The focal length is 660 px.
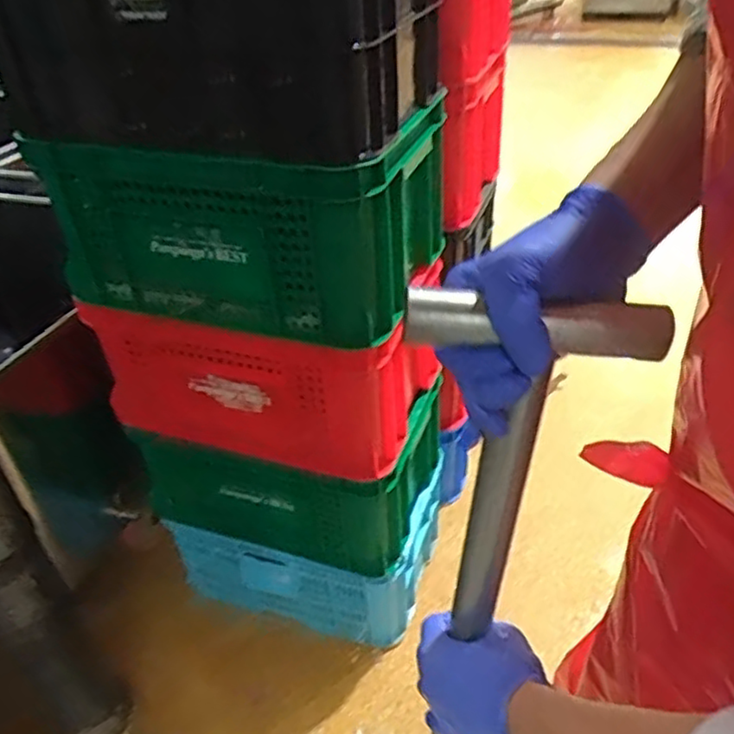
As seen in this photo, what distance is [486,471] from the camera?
44.7 centimetres

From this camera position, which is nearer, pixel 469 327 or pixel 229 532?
pixel 469 327

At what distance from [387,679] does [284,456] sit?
527 mm

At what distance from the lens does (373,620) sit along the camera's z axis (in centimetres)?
131.7

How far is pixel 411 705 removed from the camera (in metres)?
1.242

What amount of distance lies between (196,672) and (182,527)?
11.54 inches

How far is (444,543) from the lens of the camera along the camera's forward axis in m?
1.505

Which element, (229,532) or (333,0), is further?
(229,532)

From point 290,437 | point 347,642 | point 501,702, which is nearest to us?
point 501,702

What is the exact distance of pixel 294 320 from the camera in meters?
0.884

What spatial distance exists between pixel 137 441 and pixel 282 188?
0.635m

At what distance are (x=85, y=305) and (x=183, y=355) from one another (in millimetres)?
166

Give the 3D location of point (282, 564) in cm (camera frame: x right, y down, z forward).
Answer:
(-16.1, 37.9, 126.7)

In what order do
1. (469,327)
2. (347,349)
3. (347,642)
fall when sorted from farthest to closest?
(347,642)
(347,349)
(469,327)

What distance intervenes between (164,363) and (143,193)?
0.941ft

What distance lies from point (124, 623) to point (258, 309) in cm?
86.0

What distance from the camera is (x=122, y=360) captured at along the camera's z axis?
1.085m

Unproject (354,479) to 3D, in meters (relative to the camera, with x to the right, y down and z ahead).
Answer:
(-0.020, 0.177, 1.036)

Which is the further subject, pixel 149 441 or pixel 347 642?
pixel 347 642

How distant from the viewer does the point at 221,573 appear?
4.463 feet

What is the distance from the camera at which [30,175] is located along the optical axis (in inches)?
67.64

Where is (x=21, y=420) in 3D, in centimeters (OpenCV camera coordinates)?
(-59.6, 9.2, 115.6)

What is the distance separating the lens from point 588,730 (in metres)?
0.392
